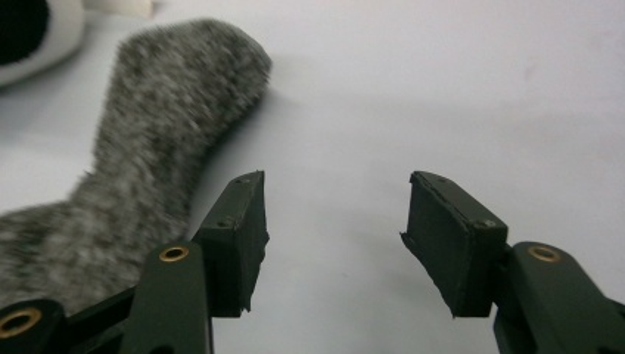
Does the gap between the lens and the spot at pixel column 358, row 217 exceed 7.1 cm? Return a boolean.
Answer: true
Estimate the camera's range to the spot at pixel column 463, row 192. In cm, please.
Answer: The spot at pixel column 463, row 192 sits about 8.5 cm away.
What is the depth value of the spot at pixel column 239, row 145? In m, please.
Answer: It's about 0.184 m away.
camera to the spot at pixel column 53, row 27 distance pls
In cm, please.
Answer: 24.4 cm, roughly.
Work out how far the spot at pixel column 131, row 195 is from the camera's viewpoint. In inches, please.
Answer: Roughly 5.8 in.
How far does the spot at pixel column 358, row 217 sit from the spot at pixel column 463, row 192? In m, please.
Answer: Estimated: 0.069 m.
